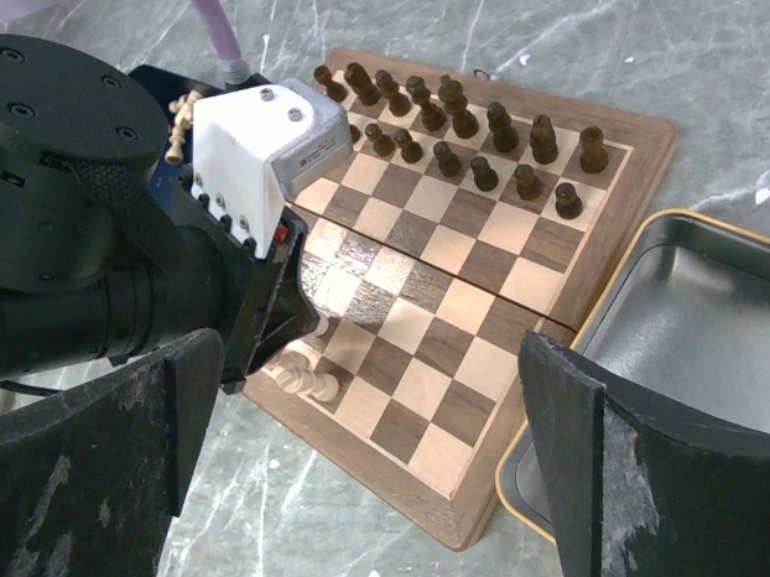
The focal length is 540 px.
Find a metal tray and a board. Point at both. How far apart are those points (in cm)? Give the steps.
Metal tray: pixel (724, 308), depth ≈ 30.4 cm
Board: pixel (447, 268), depth ≈ 35.8 cm
Difference across the image ≈ 15.4 cm
Depth difference = 35.8 − 30.4 = 5.4 cm
Straight-line distance = √(difference across the image² + depth difference²) = √(15.4² + 5.4²) = 16.3 cm
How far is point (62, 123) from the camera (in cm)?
14.9
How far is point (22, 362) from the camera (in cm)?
19.1
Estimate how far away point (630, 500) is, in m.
0.081
